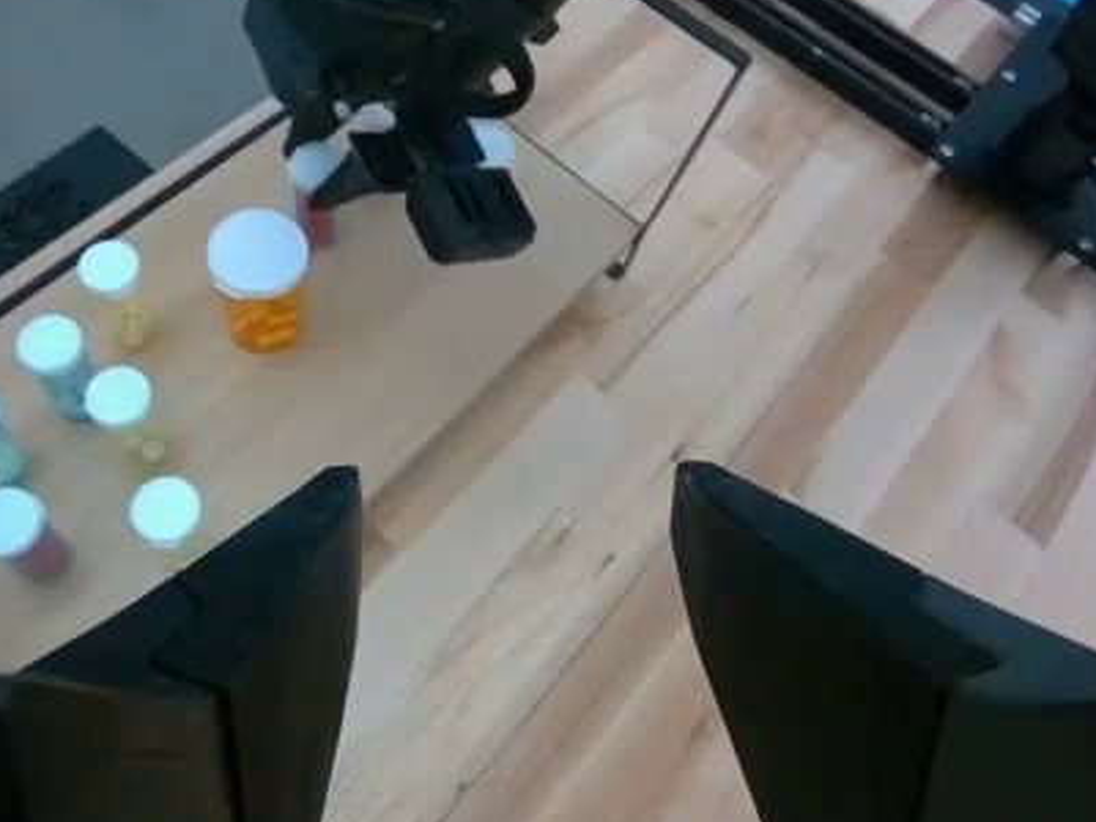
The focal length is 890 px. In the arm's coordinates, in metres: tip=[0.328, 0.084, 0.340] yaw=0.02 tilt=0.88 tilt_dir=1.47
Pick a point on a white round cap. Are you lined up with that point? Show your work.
White round cap: at (4, 521)
Spot straight below the gripper: (347, 765)
Offset right in the image ≈ -0.141 m
Offset up in the image ≈ 0.073 m
Image right, in the arm's axes = (cos(yaw), sin(yaw)) = (cos(0.02), sin(0.02)) = (1.000, 0.020)
Image up, in the arm's axes = (-sin(yaw), cos(yaw)) = (-0.020, 1.000)
Move = offset right × image right + offset up × image up = -0.141 × (1.000, 0.020) + 0.073 × (-0.020, 1.000) = (-0.142, 0.070) m
Target = tip + move = (0.328, 0.084) + (-0.142, 0.070) = (0.186, 0.154) m
Length of the move = √((-0.142)² + 0.070²) = 0.158 m
Lined up (within 0.02 m)? 0.158 ≥ 0.02, so no
